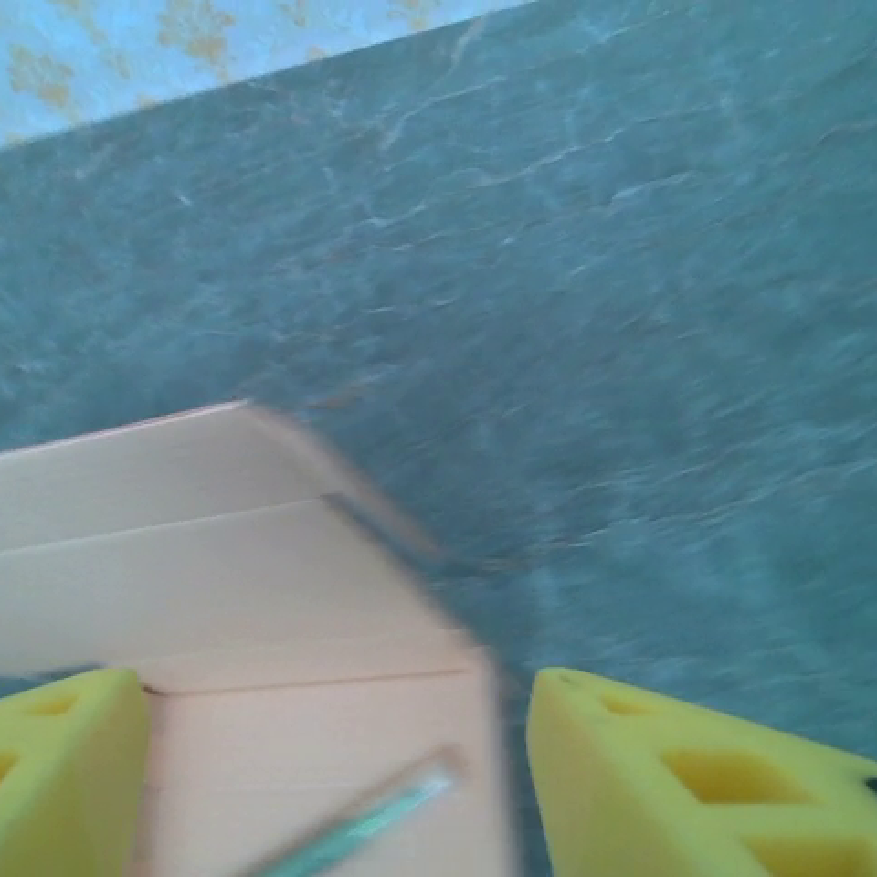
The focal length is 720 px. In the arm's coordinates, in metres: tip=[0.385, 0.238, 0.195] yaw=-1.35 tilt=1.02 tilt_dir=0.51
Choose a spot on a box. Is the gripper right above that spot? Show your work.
Box: at (289, 731)
Going straight down, the gripper lands at: (563, 772)
Error right in the image: about -0.101 m
Error up in the image: about 0.016 m
Image right, in the arm's axes = (cos(yaw), sin(yaw)) = (cos(-1.35), sin(-1.35)) = (0.219, -0.976)
Image up, in the arm's axes = (-sin(yaw), cos(yaw)) = (0.976, 0.219)
Move = error right * image right + error up * image up = -0.101 * (0.219, -0.976) + 0.016 * (0.976, 0.219) = (-0.007, 0.102) m
Goal = tip + move = (0.385, 0.238) + (-0.007, 0.102) = (0.378, 0.340) m
Distance to move = sqrt((-0.007)^2 + 0.102^2) = 0.102 m
Lined up (within 0.02 m)? 0.102 >= 0.02, so no
